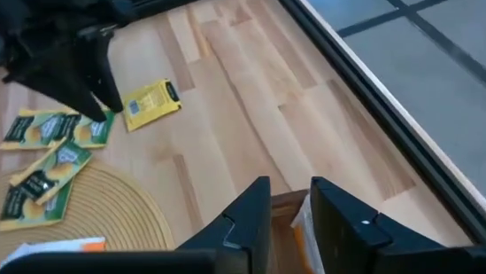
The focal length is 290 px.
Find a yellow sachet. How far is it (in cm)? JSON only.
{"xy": [152, 101], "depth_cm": 39.4}
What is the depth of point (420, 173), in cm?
30.6
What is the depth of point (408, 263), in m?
0.049
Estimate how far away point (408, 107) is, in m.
1.373
